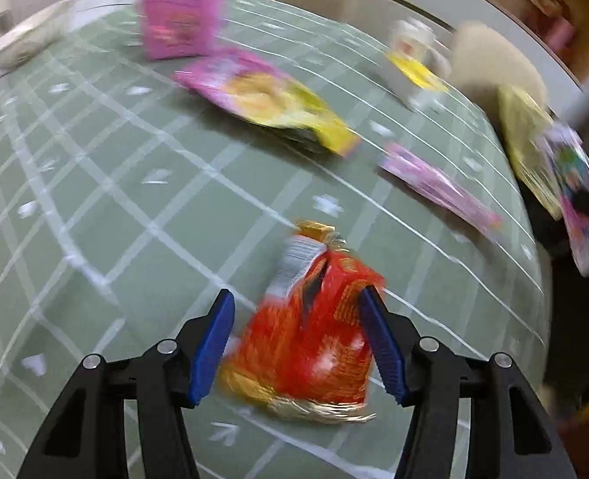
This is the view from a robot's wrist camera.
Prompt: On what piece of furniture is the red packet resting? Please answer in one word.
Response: Table

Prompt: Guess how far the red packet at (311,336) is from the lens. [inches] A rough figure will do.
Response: 4

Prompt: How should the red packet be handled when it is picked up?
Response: It should be gripped gently so that the thin wrapper is not crushed or torn.

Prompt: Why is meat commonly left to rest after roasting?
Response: Resting allows the juices to redistribute, so the meat stays moist when it is carved.

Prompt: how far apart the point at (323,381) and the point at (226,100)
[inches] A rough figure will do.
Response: 7

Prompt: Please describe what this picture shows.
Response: A black gripper with blue inner tips is positioned around a shiny red and gold packet on a table with a green and white patterned covering, with pink and yellow packets and other items farther back.

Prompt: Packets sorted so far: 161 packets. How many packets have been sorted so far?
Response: A total of 161 packets have been sorted so far.

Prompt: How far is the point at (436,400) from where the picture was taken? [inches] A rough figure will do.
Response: 2

